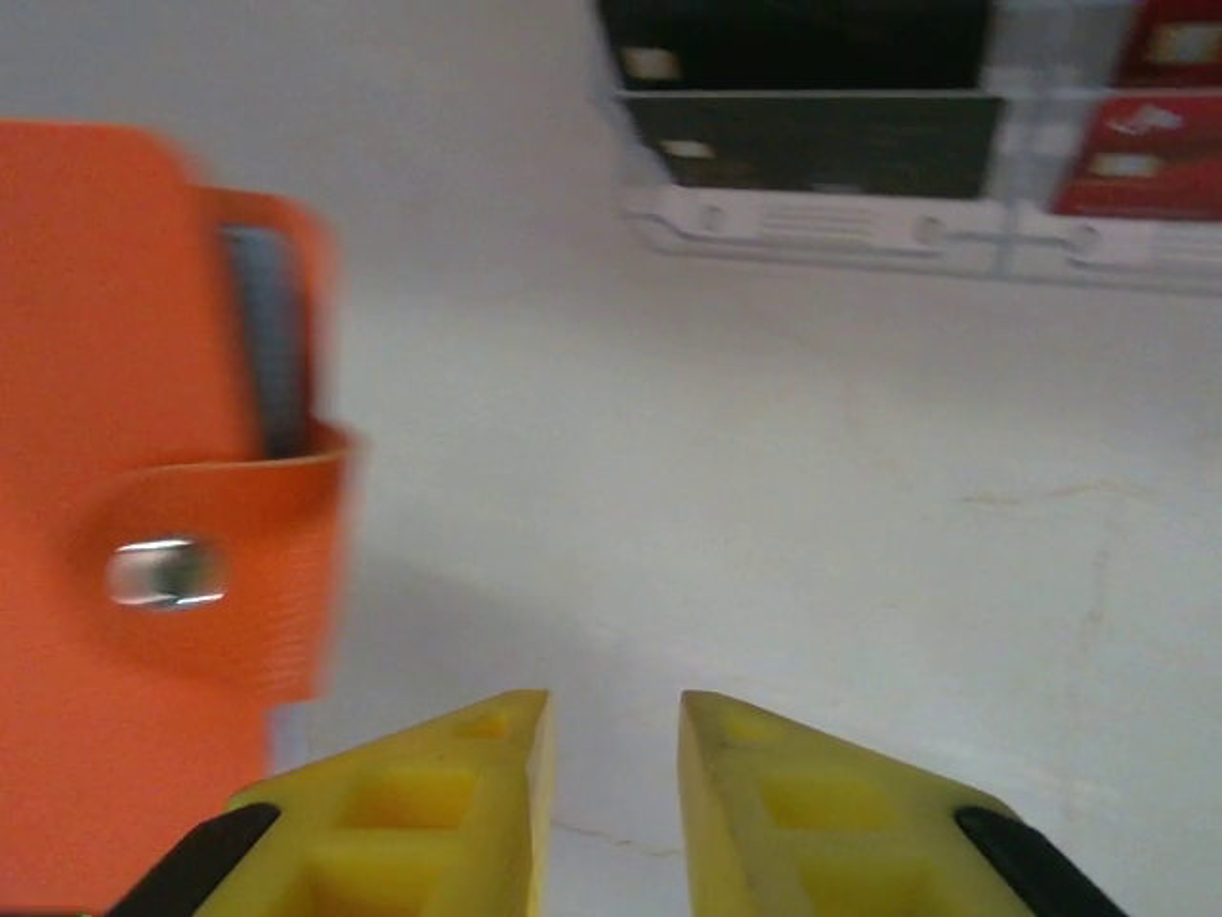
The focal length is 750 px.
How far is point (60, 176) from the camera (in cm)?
7.6
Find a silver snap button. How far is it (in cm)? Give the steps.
Pixel: (165, 570)
Endpoints: (107, 574), (220, 574)
Size in pixels = 220 − 107 = 113 px
Physical size ≈ 1.3 cm
Distance = focal length × physical size ÷ size in pixels = 750 × 1.3 ÷ 113 = 8.6 cm
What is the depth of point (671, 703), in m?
0.252
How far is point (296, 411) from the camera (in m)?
0.096
